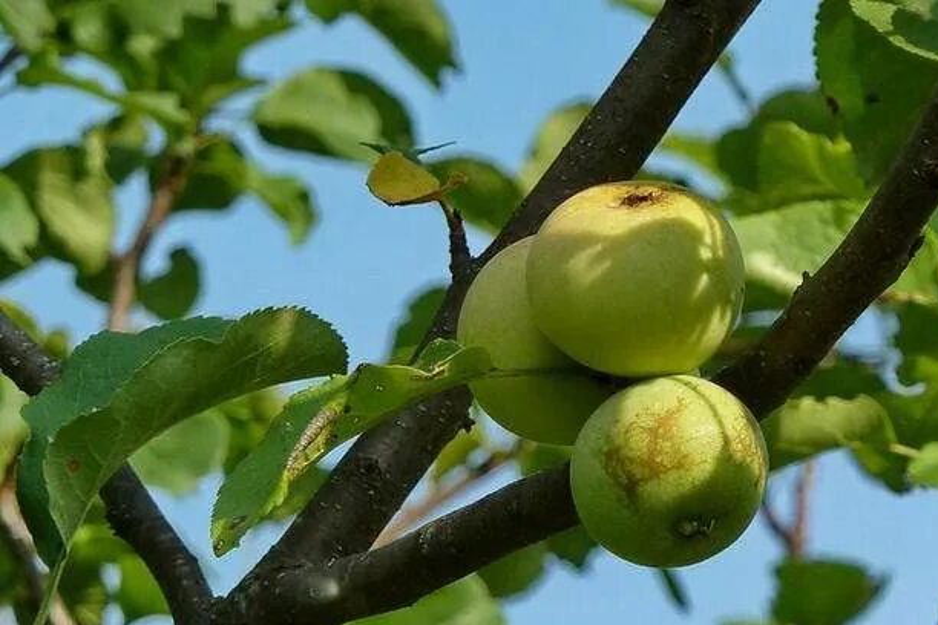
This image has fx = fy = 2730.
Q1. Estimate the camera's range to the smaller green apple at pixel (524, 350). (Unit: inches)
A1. 28.9 in

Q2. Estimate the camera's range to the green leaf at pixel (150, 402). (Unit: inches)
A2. 29.5 in

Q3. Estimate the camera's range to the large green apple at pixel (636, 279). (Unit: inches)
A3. 28.1 in

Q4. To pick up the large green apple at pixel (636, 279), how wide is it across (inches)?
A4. 2.2 in

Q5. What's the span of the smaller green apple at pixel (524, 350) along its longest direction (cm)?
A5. 5.3 cm

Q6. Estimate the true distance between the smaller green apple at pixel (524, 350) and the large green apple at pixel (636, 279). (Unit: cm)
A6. 4.0 cm

